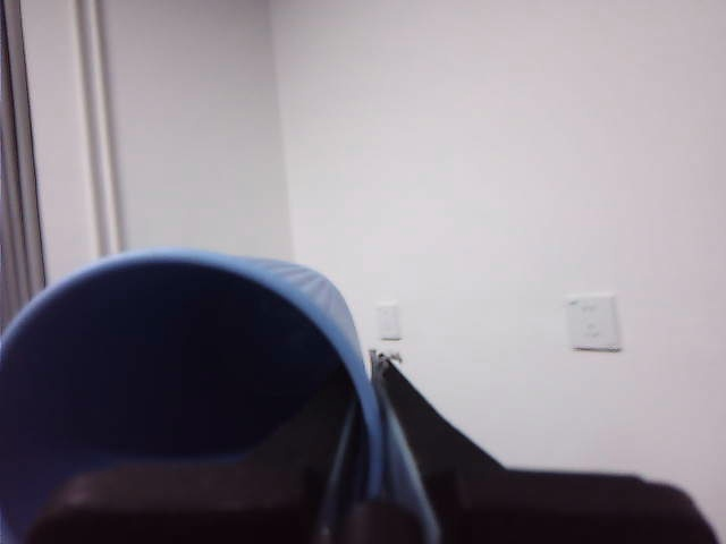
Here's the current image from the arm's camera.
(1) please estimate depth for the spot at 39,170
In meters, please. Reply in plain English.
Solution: The spot at 39,170 lies at roughly 1.247 m from the camera.
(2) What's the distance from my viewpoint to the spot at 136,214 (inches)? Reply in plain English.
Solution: The spot at 136,214 is at a depth of 47.5 in.
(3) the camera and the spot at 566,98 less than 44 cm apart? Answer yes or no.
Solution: No
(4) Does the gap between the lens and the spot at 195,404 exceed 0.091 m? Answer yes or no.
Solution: Yes
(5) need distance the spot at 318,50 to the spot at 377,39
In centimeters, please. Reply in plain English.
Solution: Measured in 3D, the distance from the spot at 318,50 to the spot at 377,39 is 23.7 cm.
